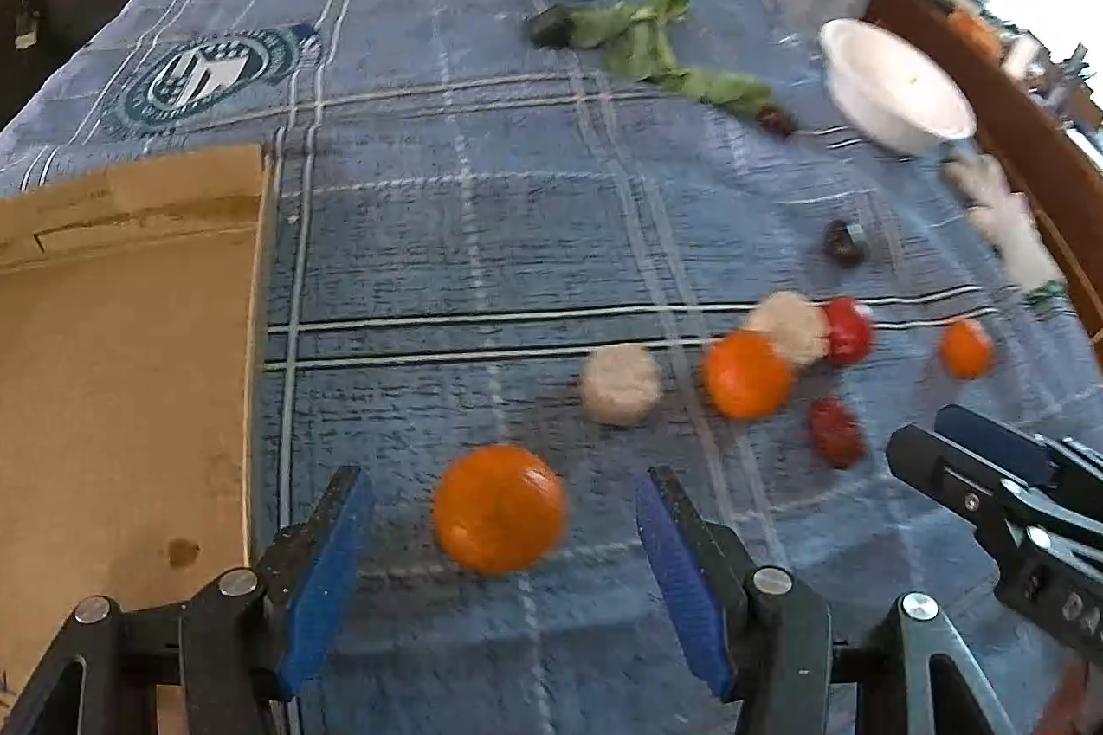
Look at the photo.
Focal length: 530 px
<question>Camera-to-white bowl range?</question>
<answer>around 34.3 cm</answer>
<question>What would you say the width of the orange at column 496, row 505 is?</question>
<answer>around 3.5 cm</answer>
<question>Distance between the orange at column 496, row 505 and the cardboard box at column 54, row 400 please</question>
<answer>around 16.8 cm</answer>
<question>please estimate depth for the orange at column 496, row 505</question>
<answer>around 12.8 cm</answer>
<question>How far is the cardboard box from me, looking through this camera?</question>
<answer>around 14.4 cm</answer>
